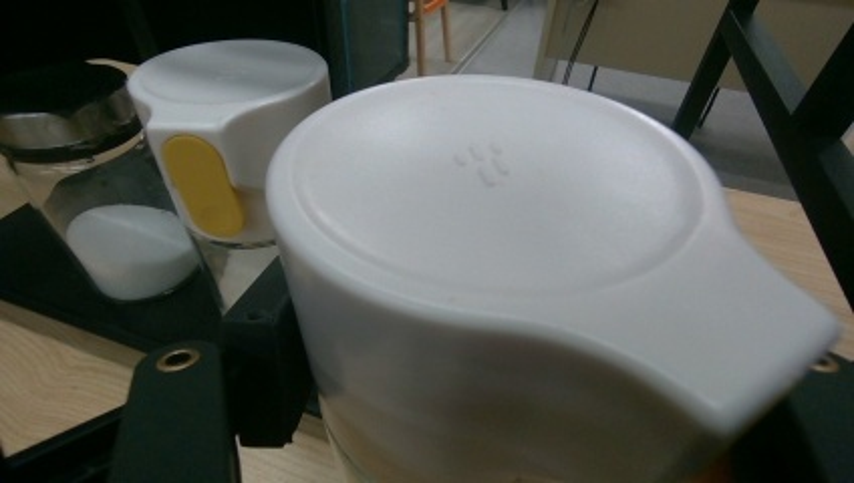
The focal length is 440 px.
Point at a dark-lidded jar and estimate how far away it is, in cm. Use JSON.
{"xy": [75, 151], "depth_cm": 17.4}
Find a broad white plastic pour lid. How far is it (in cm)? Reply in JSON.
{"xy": [490, 202], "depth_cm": 5.1}
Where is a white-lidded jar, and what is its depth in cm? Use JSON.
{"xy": [558, 333], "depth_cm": 4.0}
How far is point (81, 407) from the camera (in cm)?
20.0
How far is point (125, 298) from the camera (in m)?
0.228
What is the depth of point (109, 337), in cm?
21.1
